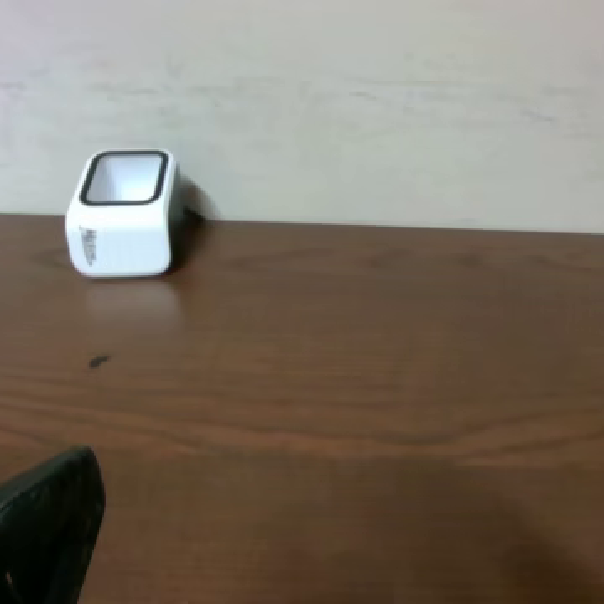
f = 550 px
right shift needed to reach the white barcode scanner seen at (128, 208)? No.
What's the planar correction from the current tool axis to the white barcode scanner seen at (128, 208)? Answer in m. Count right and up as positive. -0.215, -0.053
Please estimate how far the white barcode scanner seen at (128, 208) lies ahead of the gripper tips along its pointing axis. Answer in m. 0.391
